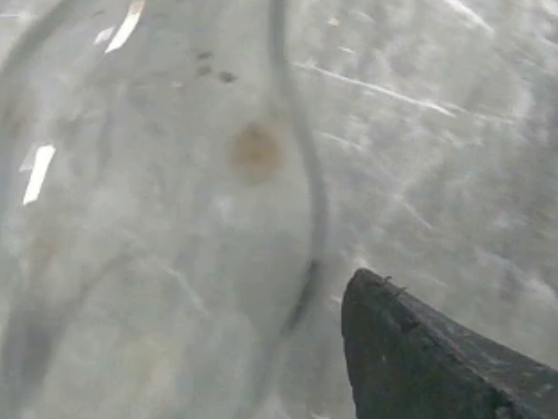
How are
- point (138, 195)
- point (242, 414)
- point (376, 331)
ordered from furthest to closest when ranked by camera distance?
point (138, 195), point (242, 414), point (376, 331)

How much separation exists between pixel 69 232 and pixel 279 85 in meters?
0.093

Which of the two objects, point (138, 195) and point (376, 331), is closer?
point (376, 331)

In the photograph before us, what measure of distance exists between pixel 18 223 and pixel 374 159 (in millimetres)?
130

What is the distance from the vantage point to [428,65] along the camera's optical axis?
0.285 m

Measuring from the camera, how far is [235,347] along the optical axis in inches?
10.35

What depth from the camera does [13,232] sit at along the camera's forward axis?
0.907 ft

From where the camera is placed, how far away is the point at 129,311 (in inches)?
10.52

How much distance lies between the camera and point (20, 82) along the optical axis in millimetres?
292

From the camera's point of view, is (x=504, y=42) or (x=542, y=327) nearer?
(x=542, y=327)

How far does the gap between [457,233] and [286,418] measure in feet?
0.271

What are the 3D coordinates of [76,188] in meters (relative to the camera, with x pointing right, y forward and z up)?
(-0.075, 0.280, 0.008)

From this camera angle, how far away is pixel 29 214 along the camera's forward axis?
0.278 metres

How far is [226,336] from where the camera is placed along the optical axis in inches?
10.39

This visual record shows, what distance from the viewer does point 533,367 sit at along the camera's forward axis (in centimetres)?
10.2

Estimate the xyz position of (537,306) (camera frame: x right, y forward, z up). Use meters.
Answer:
(0.080, 0.263, -0.030)

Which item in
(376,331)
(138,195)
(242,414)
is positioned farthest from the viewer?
(138,195)

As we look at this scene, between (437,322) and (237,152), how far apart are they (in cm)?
16.9

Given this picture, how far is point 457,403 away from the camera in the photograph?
0.098 m

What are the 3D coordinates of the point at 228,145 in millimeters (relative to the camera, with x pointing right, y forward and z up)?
(-19, 281, 23)

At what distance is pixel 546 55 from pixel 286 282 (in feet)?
0.392

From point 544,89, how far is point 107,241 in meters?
0.159

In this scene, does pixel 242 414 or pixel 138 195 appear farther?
pixel 138 195
